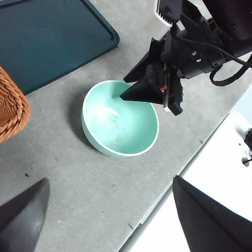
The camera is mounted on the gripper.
remaining TCP advance to the dark tray at x=35, y=39 = 0.319 metres
Wrist image vertical direction from the tool axis for the dark tray at x=35, y=39 = up
the dark tray at x=35, y=39 L/R of the jaws = left
